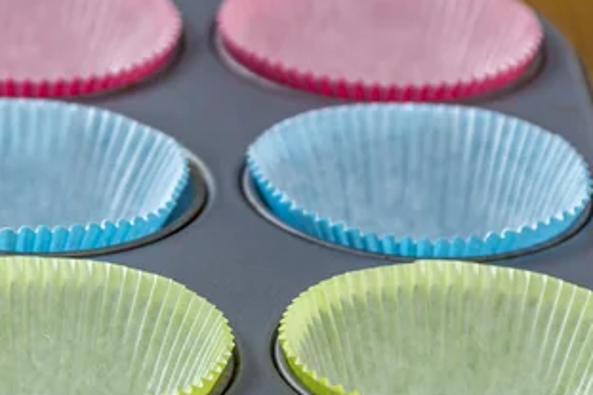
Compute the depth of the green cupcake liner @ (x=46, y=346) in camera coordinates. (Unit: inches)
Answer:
25.0
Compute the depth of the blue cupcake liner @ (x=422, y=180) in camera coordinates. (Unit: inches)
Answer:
27.3
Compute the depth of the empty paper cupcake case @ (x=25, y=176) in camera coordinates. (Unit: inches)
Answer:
27.1
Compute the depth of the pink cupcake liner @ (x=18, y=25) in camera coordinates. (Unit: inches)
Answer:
29.3
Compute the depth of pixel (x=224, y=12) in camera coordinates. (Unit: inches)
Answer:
28.2
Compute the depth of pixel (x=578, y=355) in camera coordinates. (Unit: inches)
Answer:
24.5
